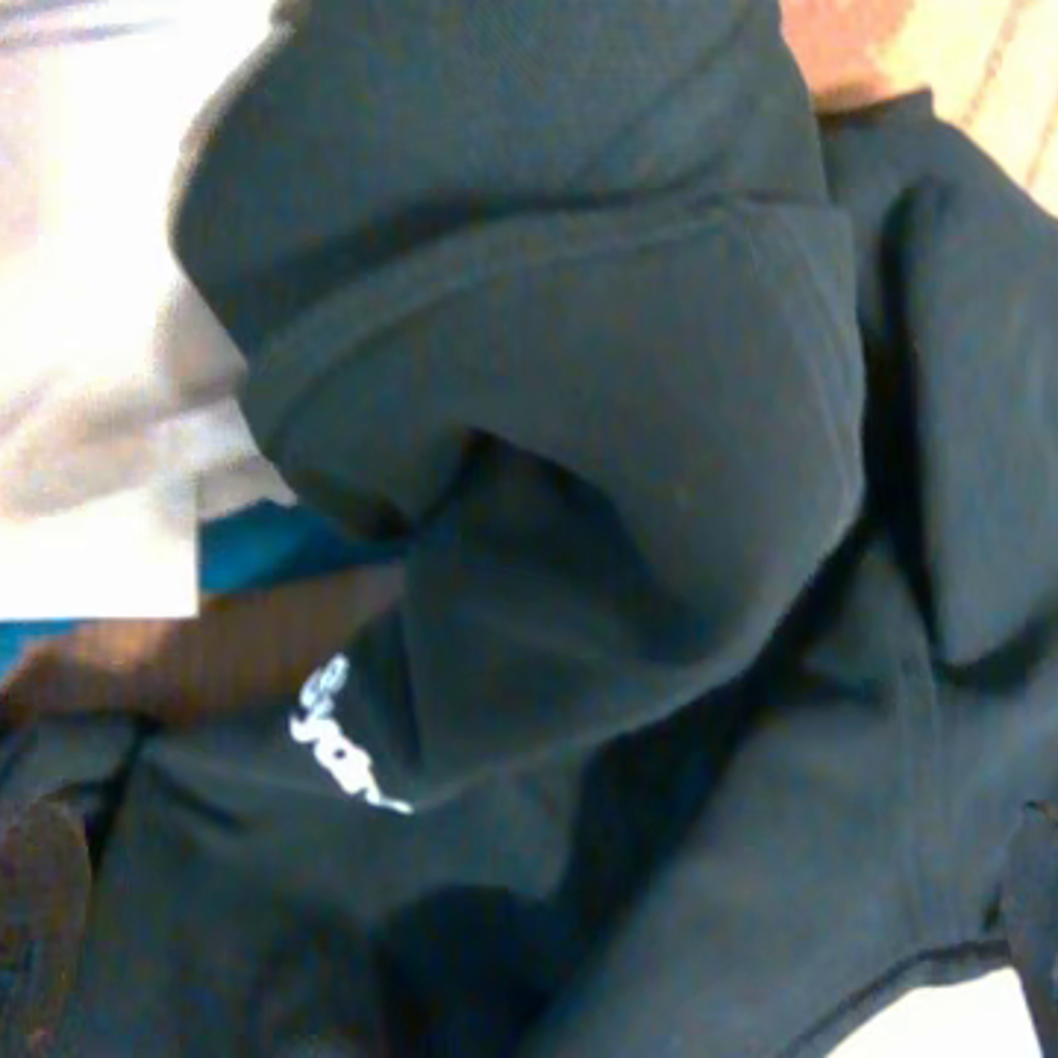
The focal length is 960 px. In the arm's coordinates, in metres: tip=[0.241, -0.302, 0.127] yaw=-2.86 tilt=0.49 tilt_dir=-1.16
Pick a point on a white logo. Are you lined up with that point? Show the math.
White logo: pixel (315, 733)
Where the gripper would land: (573, 757)
Error right in the picture ≈ -0.048 m
Error up in the picture ≈ 0.001 m
Picture right, in the arm's axes = (cos(yaw), sin(yaw)) = (cos(-2.86), sin(-2.86)) = (-0.961, -0.278)
Picture up, in the arm's axes = (-sin(yaw), cos(yaw)) = (0.278, -0.961)
Move = error right · picture right + error up · picture up = -0.048 · (-0.961, -0.278) + 0.001 · (0.278, -0.961) = (0.046, 0.012) m
Goal = tip + move = (0.241, -0.302) + (0.046, 0.012) = (0.287, -0.290) m
Length of the move = √(0.046² + 0.012²) = 0.048 m
Lined up (within 0.02 m)? 0.048 ≥ 0.02, so no
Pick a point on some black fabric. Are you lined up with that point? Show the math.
Black fabric: pixel (695, 354)
Where the gripper would land: (573, 757)
Error right in the picture ≈ 0.020 m
Error up in the picture ≈ 0.066 m
Picture right, in the arm's axes = (cos(yaw), sin(yaw)) = (cos(-2.86), sin(-2.86)) = (-0.961, -0.278)
Picture up, in the arm's axes = (-sin(yaw), cos(yaw)) = (0.278, -0.961)
Move = error right · picture right + error up · picture up = 0.020 · (-0.961, -0.278) + 0.066 · (0.278, -0.961) = (-0.001, -0.069) m
Goal = tip + move = (0.241, -0.302) + (-0.001, -0.069) = (0.240, -0.371) m
Length of the move = √((-0.001)² + (-0.069)²) = 0.069 m
Lined up (within 0.02 m)? 0.069 ≥ 0.02, so no
